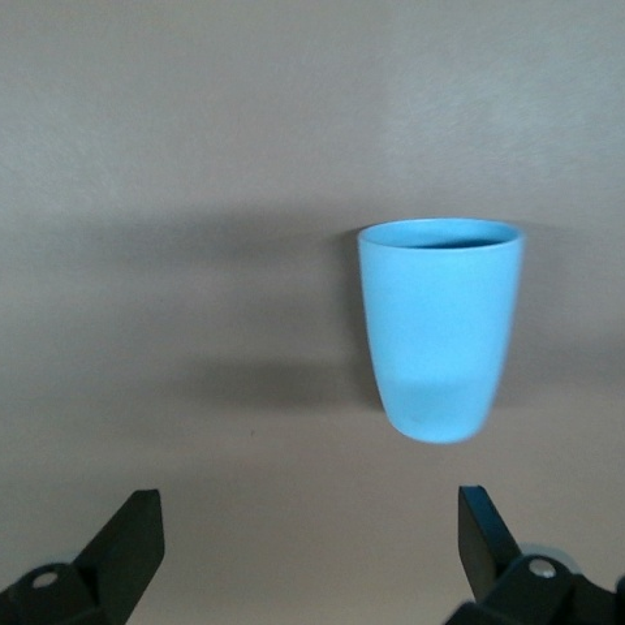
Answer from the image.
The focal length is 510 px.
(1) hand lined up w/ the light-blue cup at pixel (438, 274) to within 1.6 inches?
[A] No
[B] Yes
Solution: [A] No
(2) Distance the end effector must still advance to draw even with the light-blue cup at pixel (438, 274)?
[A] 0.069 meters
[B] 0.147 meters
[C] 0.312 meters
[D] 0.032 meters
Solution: [A] 0.069 meters
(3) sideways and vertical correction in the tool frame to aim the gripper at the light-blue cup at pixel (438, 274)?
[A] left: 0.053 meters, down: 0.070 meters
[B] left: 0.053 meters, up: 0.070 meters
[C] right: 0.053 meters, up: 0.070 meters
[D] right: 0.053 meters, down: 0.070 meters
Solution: [C] right: 0.053 meters, up: 0.070 meters
